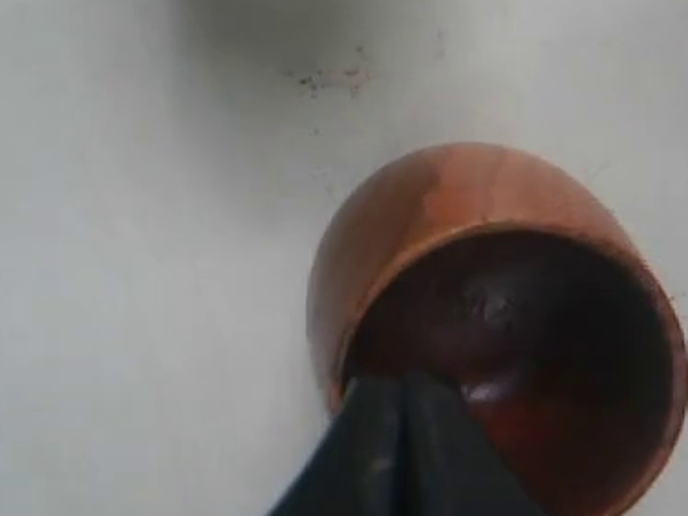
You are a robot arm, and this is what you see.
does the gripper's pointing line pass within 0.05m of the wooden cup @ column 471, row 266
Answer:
Yes
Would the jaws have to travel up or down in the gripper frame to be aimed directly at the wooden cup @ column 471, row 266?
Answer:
down
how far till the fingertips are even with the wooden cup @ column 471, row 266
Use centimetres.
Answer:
10.3
